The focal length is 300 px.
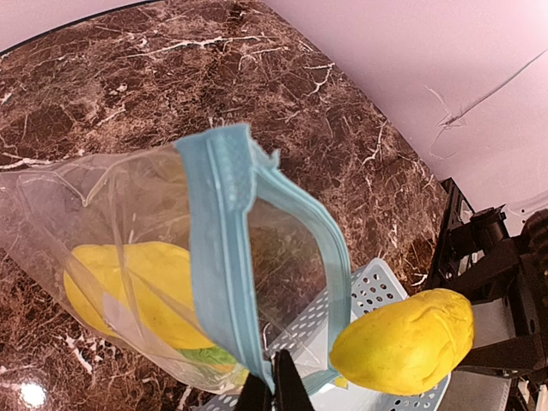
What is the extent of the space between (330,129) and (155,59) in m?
0.304

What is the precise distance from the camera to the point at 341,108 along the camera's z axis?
533 millimetres

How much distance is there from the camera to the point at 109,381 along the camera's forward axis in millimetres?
202

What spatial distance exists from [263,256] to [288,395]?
0.260m

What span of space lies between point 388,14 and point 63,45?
0.626 m

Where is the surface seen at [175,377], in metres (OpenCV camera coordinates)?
(-0.089, 0.157, 0.226)

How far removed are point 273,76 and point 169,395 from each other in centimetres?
48.1

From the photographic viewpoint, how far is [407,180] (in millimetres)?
548

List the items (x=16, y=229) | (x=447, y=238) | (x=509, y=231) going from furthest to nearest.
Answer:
(x=447, y=238) → (x=509, y=231) → (x=16, y=229)

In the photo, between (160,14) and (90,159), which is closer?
(90,159)

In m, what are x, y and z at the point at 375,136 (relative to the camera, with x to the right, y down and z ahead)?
(0.202, -0.136, 0.552)

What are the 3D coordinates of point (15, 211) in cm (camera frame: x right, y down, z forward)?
(-25.3, 0.6, 21.2)

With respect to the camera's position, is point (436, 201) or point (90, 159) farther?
point (436, 201)

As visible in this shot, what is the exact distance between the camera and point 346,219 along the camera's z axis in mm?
419

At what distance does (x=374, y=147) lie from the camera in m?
0.532

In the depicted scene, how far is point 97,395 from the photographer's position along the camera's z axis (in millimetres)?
191

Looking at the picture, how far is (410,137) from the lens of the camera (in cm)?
68.3

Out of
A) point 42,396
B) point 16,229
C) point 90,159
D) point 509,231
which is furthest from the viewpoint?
point 509,231

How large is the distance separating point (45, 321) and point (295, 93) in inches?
18.77

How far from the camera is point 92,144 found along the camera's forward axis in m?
0.280

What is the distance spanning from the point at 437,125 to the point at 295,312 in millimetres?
575

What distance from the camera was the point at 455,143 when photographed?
61.7 cm

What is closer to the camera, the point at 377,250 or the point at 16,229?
the point at 16,229
